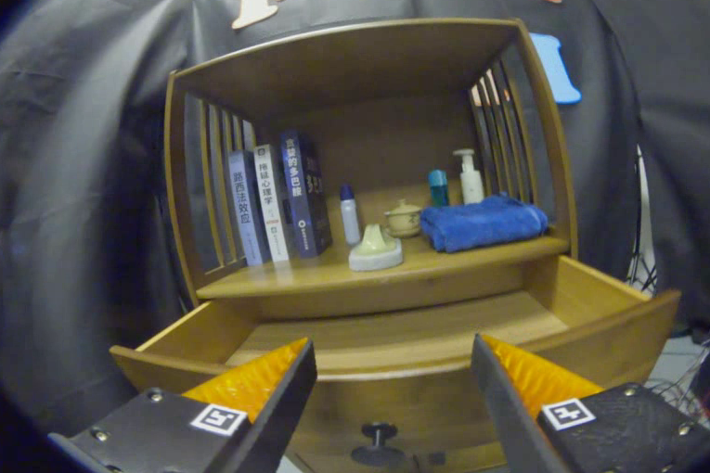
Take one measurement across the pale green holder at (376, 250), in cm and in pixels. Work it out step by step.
Physical span ≈ 6.8 cm
Opposite edges: (352, 247), (402, 247)
Span in pixels = 402 − 352 = 50 px
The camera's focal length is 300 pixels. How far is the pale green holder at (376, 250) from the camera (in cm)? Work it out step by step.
Depth = focal length × physical span / span in pixels = 300 × 6.8 / 50 = 40.8 cm
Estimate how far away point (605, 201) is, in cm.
78.9
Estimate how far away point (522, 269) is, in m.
0.49
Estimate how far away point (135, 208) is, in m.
0.53
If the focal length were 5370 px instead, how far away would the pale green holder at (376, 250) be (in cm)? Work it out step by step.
Depth = focal length × physical span / span in pixels = 5370 × 6.8 / 50 = 730.3 cm
